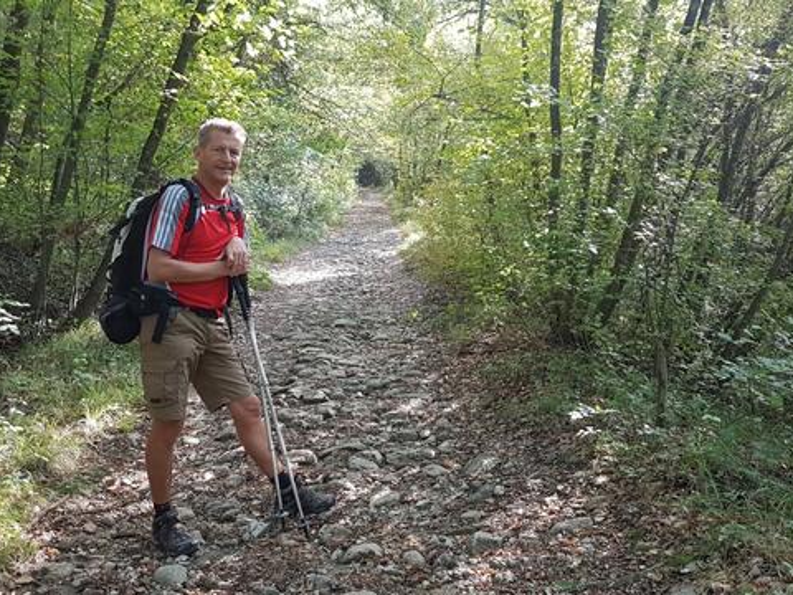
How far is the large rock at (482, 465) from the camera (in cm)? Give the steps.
Endpoints: (465, 473), (497, 457)
Real size ≈ 27.1 cm
Apparent size = sqrt((497 - 465)^2 + (473 - 457)^2) = 36 px
Focal length ≈ 720 px
Depth = focal length * real size / apparent size = 720 * 27.1 / 36 = 542.0 cm
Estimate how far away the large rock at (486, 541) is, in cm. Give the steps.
Endpoints: (468, 541), (503, 541)
Real size ≈ 20.4 cm
Apparent size = 503 - 468 = 35 px
Depth = focal length * real size / apparent size = 720 * 20.4 / 35 = 419.7 cm
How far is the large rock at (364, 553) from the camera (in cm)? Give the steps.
Endpoints: (340, 557), (383, 549)
Real size ≈ 25.9 cm
Apparent size = sqrt((383 - 340)^2 + (557 - 549)^2) = 44 px
Depth = focal length * real size / apparent size = 720 * 25.9 / 44 = 423.8 cm
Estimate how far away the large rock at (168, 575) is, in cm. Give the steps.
Endpoints: (153, 575), (188, 575)
Real size ≈ 19.2 cm
Apparent size = 188 - 153 = 35 px
Depth = focal length * real size / apparent size = 720 * 19.2 / 35 = 395.0 cm
